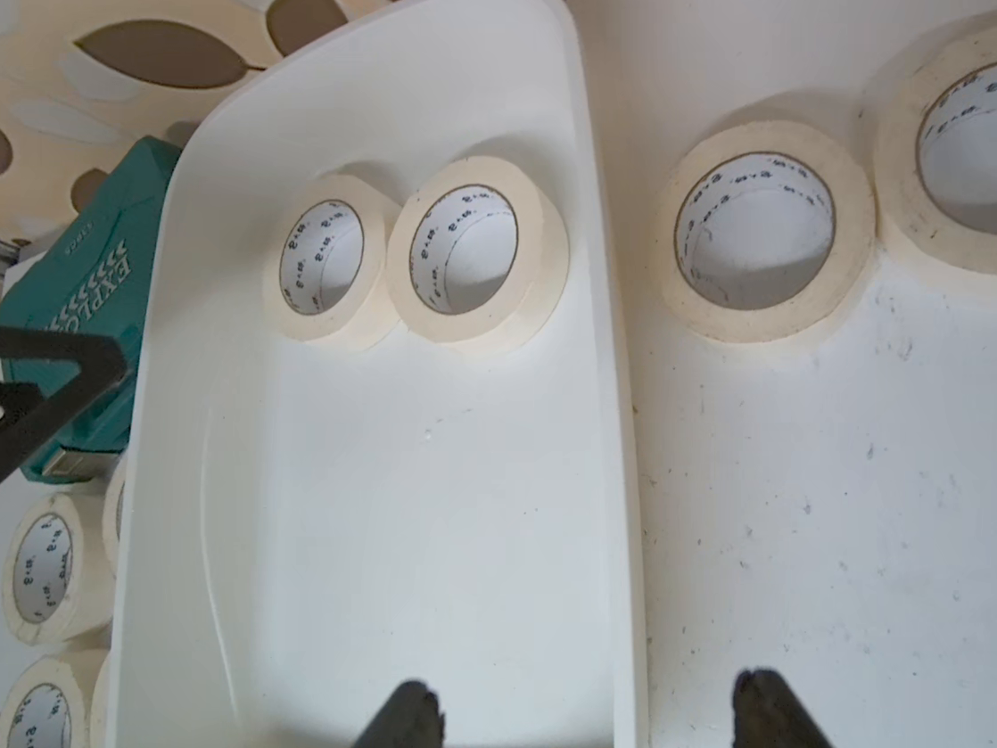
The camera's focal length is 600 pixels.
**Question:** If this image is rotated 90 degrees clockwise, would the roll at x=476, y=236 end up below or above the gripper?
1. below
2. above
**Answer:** 2. above

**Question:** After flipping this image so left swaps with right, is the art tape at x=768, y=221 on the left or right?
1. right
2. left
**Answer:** 2. left

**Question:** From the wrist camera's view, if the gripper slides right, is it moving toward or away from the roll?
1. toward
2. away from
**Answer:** 2. away from

